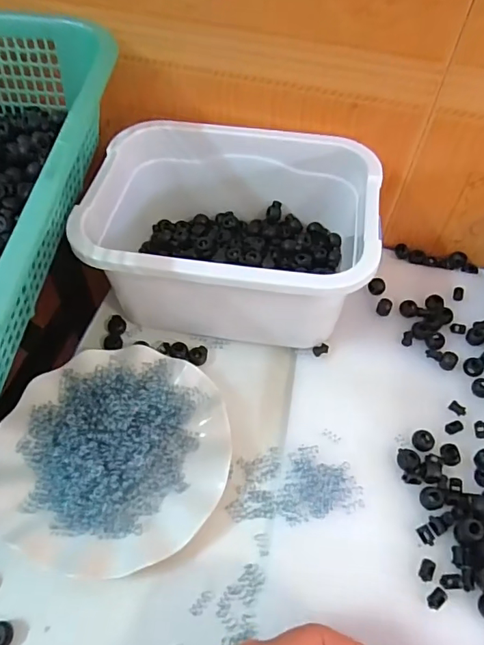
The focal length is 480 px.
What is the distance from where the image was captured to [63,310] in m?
0.644

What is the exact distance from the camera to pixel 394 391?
1.436 feet

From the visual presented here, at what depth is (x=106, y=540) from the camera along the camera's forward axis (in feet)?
1.174

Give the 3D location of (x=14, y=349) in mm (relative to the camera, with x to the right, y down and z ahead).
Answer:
(-154, 18, 327)

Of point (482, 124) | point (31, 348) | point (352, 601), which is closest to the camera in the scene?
point (352, 601)

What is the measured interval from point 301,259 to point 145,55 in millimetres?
245

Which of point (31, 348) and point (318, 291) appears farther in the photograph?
point (31, 348)

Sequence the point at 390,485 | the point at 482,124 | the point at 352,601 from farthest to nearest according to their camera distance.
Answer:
the point at 482,124
the point at 390,485
the point at 352,601

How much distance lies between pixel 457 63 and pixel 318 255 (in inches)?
8.00

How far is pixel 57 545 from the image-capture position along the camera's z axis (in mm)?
344

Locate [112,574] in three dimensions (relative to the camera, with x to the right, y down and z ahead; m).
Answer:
(-0.090, 0.176, 0.337)

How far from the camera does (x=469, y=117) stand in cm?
42.6

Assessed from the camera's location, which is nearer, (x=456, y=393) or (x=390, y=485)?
(x=390, y=485)

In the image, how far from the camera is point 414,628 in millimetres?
332

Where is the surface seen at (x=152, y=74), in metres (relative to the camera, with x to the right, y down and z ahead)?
(-0.087, -0.241, 0.470)

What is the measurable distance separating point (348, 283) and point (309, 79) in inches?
7.85

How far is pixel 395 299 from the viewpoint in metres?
0.489

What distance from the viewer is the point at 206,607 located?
0.344 metres

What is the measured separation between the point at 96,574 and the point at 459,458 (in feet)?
0.959

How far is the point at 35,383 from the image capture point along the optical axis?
0.415 m

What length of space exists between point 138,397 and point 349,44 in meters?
0.343

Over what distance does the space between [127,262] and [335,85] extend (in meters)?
0.246

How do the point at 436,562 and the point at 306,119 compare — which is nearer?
the point at 436,562
